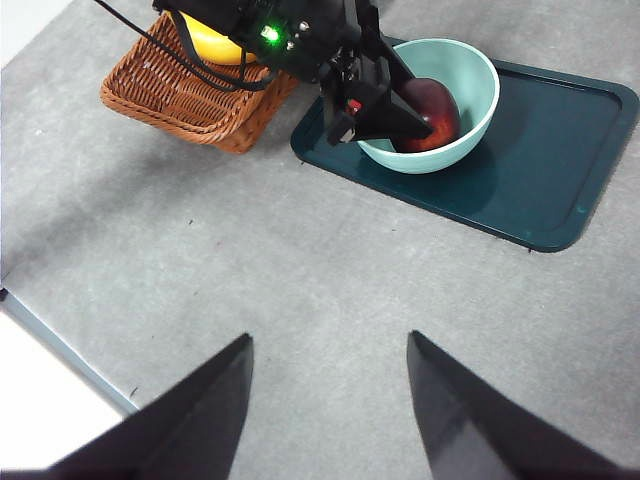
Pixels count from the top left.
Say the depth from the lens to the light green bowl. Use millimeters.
366 mm
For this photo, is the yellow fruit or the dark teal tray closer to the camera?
The dark teal tray
